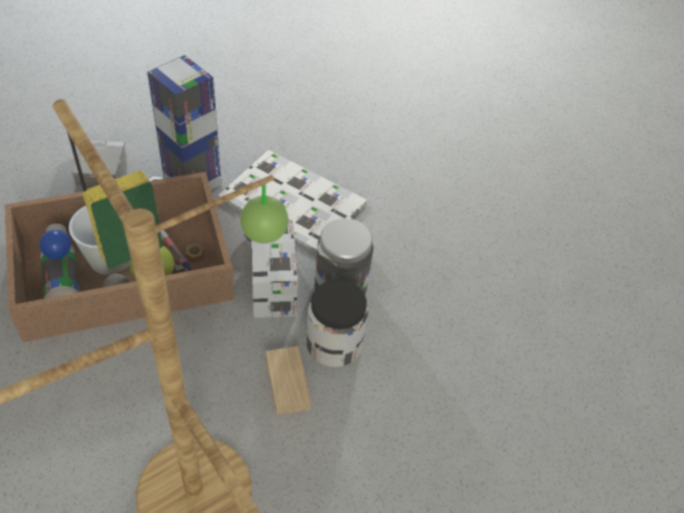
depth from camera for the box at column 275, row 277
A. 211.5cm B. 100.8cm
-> B. 100.8cm
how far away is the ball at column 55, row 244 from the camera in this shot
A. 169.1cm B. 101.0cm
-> B. 101.0cm
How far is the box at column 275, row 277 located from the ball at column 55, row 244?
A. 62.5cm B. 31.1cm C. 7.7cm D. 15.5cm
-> B. 31.1cm
